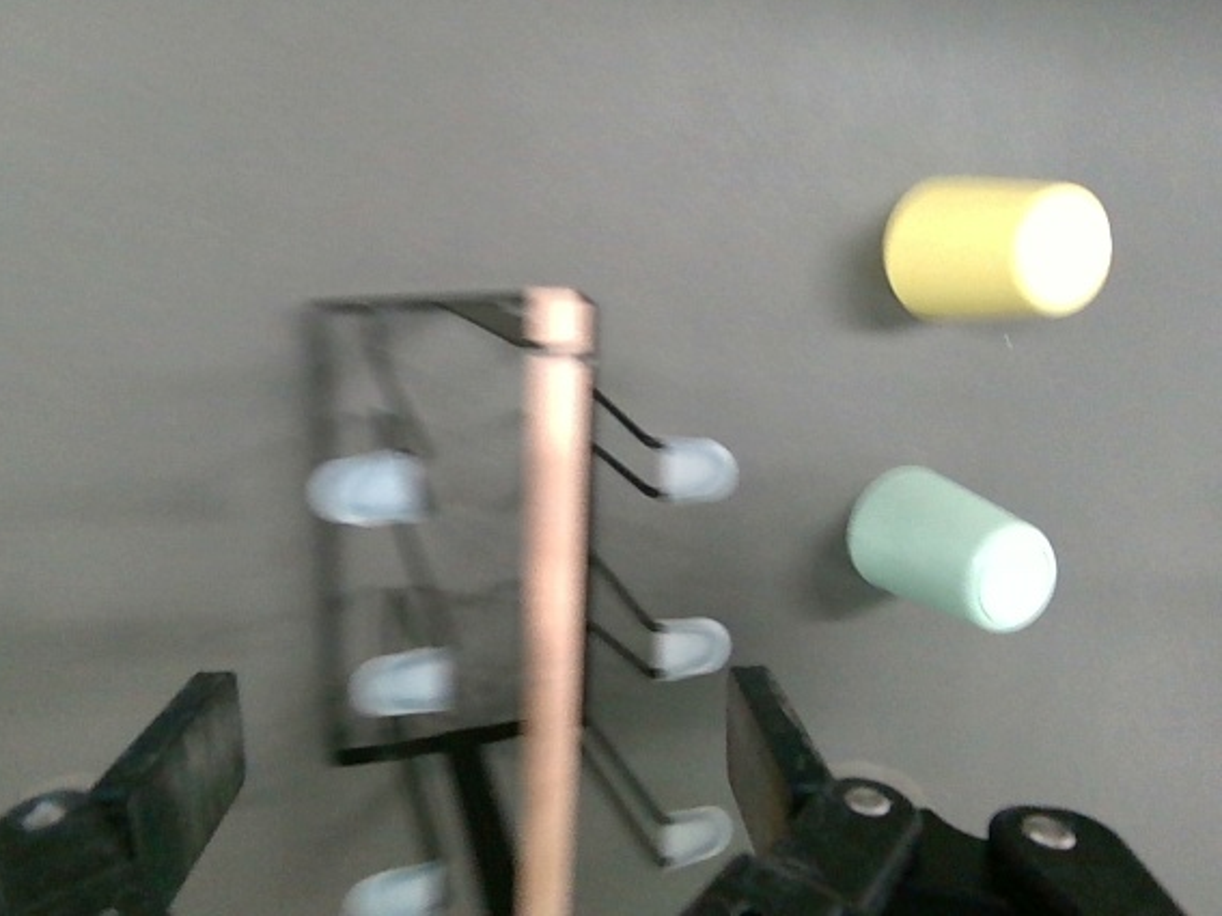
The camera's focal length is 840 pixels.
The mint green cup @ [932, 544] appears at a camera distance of 43.7 cm.
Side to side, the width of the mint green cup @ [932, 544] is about 6.4 cm.
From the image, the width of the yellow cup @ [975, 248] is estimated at 7.1 cm.
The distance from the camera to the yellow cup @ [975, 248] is 41.0 cm.
